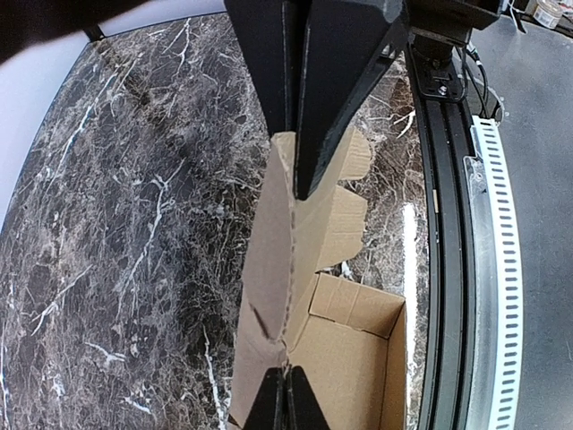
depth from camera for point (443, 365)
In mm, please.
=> approx. 268 mm
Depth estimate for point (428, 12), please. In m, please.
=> approx. 0.082 m
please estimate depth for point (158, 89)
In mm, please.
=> approx. 461 mm
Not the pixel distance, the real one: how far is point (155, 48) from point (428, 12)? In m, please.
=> approx. 0.579 m
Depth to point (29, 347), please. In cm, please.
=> approx. 33.3 cm
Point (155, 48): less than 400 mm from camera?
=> no
